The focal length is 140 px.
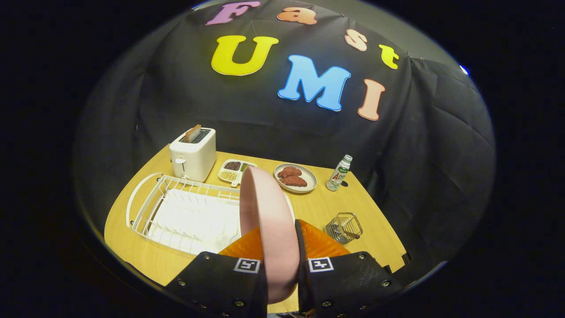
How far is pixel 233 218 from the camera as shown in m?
0.380

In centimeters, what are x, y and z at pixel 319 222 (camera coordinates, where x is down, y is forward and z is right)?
(23.1, 46.0, 11.5)

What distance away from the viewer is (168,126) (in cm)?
60.2

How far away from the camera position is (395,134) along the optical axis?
0.809 meters

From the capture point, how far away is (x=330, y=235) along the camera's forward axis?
1.238 feet

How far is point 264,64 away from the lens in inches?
21.13

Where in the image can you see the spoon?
(342, 229)

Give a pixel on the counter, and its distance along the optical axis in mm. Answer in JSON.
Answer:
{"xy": [318, 207], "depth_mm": 537}

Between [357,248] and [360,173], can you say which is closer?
[357,248]

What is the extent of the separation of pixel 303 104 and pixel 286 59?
30.2cm

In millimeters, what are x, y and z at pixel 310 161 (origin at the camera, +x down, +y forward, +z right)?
(-20, 882, 152)

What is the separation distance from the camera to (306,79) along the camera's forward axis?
1.989ft

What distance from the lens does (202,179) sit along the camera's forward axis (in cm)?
47.2

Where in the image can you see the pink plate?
(269, 221)

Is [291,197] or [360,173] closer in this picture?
[291,197]

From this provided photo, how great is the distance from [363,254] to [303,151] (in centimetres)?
79.1

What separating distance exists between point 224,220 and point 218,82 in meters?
0.696

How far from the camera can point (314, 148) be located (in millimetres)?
833

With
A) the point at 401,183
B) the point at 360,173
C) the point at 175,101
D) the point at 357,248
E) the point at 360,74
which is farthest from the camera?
the point at 360,173

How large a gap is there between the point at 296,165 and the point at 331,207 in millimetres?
308
